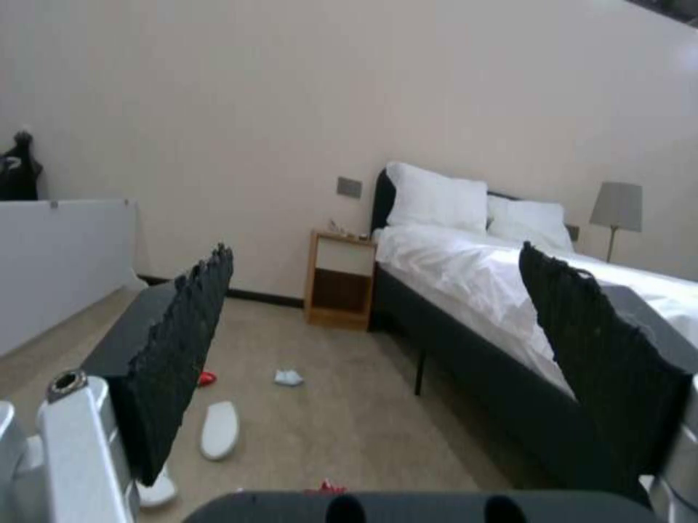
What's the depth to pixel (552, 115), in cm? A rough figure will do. I'd say 274 cm.
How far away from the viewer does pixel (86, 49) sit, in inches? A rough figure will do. 82 in.
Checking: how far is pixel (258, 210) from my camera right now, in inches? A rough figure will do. It's about 94 in away.
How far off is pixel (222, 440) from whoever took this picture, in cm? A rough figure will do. Around 101 cm.
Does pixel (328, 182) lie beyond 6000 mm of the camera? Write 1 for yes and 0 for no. 0
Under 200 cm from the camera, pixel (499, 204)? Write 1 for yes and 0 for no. 0
